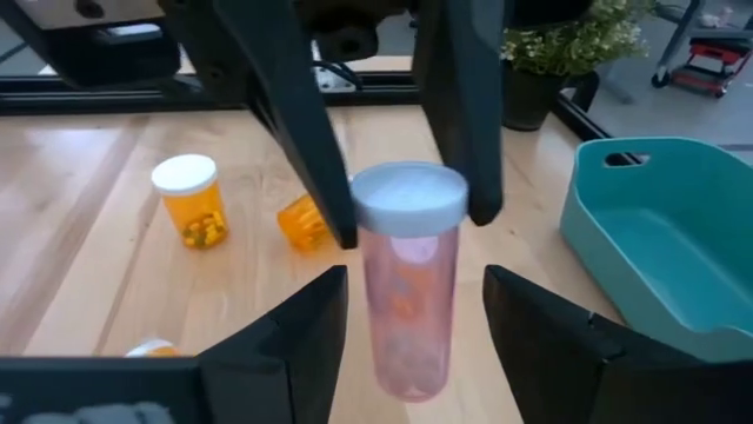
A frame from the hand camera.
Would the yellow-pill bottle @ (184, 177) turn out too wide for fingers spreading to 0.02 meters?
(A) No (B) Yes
B
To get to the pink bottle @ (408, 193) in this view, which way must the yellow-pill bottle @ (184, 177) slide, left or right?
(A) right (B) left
A
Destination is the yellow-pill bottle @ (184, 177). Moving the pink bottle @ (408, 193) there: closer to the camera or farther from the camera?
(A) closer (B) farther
B
